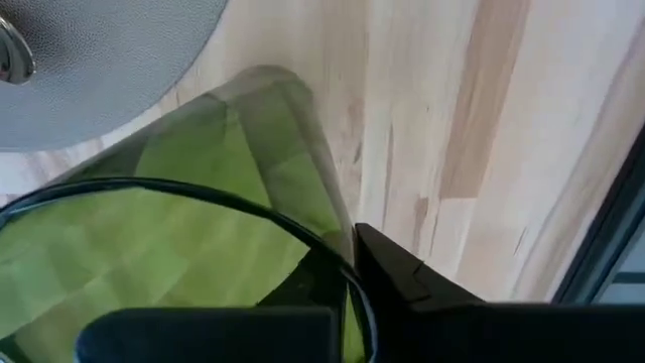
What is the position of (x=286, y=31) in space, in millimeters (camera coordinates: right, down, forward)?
(-19, -84, 183)

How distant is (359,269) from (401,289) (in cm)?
2.7

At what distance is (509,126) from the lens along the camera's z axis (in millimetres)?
213

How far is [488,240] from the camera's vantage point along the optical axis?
0.263 metres

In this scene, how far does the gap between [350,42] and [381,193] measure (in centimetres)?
10.5

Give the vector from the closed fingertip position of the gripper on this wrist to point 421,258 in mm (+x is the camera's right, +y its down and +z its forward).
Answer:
(74, 45, 163)

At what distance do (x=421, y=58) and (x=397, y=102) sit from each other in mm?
28

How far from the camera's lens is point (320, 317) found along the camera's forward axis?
3.4 cm

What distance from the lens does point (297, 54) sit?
0.621ft

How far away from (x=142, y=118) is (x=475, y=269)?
282 millimetres

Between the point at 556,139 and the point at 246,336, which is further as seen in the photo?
the point at 556,139

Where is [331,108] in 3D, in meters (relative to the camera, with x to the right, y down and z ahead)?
(0.007, -0.046, 0.206)

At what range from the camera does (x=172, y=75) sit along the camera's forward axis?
19.4 centimetres

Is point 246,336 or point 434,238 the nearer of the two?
point 246,336

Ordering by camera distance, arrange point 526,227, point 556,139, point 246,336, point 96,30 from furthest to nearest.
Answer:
point 526,227, point 556,139, point 96,30, point 246,336

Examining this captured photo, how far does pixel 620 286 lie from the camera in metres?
0.292

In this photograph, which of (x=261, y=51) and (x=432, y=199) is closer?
(x=261, y=51)

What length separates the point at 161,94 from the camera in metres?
0.200

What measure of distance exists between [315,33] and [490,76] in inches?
4.24

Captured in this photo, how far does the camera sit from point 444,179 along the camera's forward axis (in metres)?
0.234

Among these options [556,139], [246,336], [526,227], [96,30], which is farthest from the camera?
[526,227]

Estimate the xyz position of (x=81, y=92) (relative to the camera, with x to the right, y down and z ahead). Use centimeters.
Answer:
(-14.6, -5.5, 19.8)

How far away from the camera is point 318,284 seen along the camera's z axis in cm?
6.5

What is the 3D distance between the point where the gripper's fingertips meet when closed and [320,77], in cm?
11.9

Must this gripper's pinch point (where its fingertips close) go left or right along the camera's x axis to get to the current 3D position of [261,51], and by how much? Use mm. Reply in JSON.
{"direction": "left", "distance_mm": 44}

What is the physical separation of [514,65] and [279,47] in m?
0.139

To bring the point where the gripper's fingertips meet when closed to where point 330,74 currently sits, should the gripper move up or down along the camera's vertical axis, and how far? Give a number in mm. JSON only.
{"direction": "up", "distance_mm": 83}
